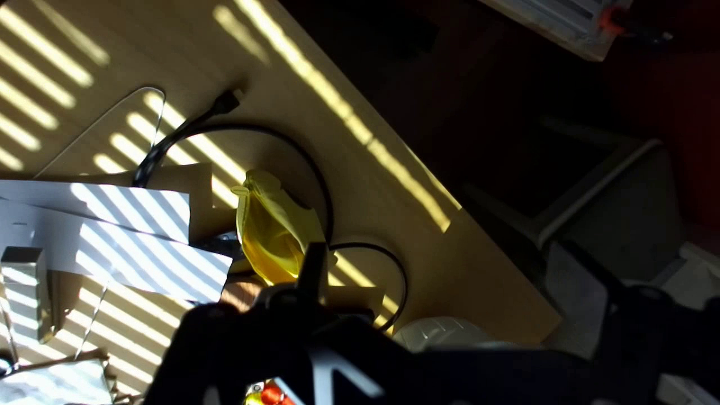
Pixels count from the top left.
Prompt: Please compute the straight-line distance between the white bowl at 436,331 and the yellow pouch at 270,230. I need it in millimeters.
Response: 270 mm

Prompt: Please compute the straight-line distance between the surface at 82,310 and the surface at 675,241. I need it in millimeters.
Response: 1540 mm

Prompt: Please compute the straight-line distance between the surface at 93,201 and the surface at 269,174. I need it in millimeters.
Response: 201 mm

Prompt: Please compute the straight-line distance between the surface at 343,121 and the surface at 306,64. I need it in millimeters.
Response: 83 mm

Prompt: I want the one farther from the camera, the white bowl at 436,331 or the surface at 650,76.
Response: The surface at 650,76

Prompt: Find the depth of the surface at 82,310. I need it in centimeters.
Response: 52.0 cm

